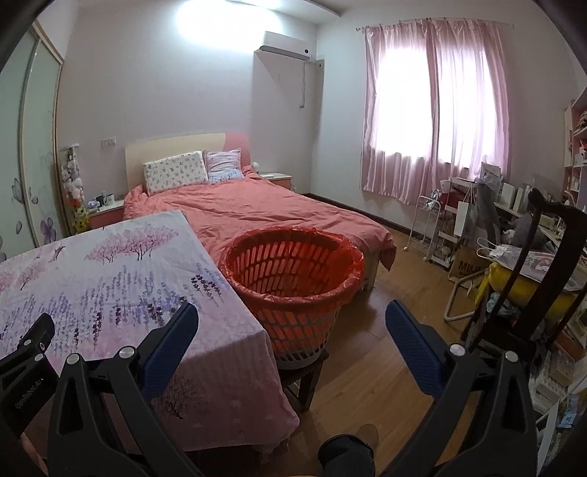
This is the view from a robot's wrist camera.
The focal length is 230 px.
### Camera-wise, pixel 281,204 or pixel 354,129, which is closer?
pixel 281,204

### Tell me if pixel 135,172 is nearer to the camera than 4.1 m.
yep

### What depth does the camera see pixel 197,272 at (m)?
roughly 0.36 m

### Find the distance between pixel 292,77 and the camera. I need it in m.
roughly 2.61 m

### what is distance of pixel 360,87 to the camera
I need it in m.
roughly 2.34 m

